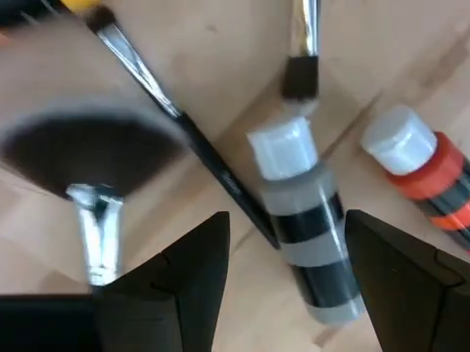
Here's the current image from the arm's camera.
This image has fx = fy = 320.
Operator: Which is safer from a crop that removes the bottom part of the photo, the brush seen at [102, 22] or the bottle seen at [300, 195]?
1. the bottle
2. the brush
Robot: 2
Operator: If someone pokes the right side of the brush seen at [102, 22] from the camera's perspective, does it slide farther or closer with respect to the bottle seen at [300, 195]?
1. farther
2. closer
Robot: 1
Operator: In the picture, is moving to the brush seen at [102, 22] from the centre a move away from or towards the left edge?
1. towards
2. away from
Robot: 1
